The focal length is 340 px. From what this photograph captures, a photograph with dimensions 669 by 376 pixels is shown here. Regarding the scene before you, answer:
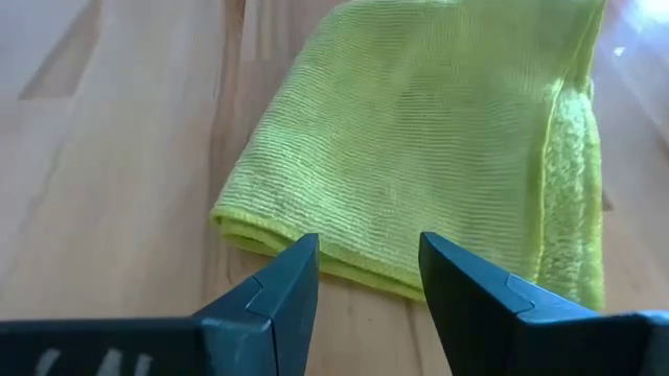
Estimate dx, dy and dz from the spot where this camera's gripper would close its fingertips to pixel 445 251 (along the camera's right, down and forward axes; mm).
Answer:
(17, -2, -20)

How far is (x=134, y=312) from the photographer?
5.20 inches

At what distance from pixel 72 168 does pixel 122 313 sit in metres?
0.083

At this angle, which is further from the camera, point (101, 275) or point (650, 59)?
point (650, 59)

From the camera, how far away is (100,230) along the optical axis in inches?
5.89

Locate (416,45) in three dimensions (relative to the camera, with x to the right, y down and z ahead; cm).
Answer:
(4.1, -7.8, 18.1)

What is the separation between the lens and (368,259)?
0.435ft

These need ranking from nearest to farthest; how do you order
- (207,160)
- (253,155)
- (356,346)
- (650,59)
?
(356,346)
(253,155)
(207,160)
(650,59)

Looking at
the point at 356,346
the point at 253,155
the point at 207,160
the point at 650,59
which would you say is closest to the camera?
the point at 356,346

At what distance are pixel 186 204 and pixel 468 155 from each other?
0.132 meters

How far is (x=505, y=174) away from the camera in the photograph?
14.8cm

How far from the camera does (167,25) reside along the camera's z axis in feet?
0.727

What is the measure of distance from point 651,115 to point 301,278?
20.8 cm

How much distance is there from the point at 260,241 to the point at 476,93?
127 mm

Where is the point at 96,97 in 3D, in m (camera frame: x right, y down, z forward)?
(-0.138, -0.052, 0.190)

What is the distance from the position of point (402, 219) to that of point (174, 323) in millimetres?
116

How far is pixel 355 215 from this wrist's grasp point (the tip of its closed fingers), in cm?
3.4

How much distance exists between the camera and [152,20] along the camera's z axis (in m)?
0.225

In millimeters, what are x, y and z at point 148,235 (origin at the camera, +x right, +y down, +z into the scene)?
(-84, 20, 148)

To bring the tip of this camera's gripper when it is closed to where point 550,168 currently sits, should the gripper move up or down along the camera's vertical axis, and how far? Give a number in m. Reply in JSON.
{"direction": "up", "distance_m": 0.028}

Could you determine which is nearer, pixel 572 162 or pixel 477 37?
pixel 572 162

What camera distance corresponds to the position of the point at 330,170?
151 mm

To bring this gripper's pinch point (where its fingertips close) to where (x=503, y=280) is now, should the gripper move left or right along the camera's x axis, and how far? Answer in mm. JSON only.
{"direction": "right", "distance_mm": 24}

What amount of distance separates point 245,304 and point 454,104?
145 millimetres

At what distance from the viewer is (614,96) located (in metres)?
0.184

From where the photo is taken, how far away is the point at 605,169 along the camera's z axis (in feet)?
0.528

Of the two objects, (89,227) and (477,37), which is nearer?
(89,227)
